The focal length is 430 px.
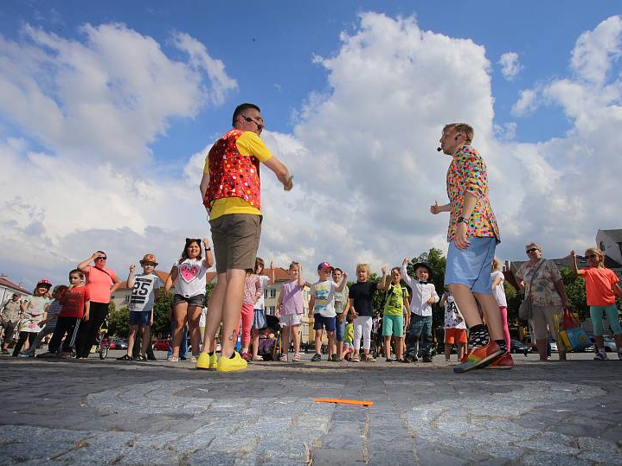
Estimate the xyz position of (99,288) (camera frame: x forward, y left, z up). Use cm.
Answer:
(786, 384, -101)

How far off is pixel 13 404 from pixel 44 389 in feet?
1.77

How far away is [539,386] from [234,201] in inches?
113

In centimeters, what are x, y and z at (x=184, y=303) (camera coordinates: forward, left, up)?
(717, 210, -116)

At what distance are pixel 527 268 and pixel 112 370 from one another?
24.2ft

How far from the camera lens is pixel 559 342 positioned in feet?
27.7

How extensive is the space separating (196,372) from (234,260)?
108cm

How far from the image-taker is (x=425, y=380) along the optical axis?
334cm

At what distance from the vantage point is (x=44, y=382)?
297cm

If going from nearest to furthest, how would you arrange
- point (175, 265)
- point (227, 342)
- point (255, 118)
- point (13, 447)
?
point (13, 447), point (227, 342), point (255, 118), point (175, 265)

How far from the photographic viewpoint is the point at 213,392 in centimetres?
254

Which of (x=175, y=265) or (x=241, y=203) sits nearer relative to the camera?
(x=241, y=203)

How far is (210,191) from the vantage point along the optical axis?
427 centimetres

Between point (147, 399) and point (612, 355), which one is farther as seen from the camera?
point (612, 355)

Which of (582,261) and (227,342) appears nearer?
(227,342)

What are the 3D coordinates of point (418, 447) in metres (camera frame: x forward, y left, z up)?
(1.46, -0.36, -0.73)

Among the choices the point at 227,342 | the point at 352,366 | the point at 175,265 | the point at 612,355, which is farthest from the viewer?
the point at 612,355

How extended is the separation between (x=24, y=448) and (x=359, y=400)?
1.47 metres

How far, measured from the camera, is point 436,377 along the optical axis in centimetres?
370

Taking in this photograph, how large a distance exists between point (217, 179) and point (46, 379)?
85.2 inches

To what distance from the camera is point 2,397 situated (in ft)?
7.54

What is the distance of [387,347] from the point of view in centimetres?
892

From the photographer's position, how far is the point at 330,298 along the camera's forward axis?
8.96 m
